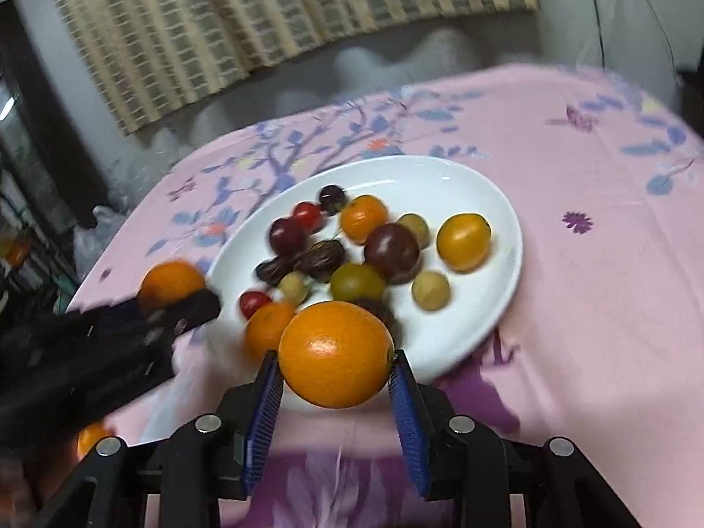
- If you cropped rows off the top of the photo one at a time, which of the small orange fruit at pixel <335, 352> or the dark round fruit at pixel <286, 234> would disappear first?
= the dark round fruit
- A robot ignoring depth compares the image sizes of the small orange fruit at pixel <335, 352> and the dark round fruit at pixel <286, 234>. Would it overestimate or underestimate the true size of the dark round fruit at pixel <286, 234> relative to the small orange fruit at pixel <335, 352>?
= underestimate
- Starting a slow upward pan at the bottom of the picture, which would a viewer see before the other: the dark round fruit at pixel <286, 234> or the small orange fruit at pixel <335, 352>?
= the small orange fruit
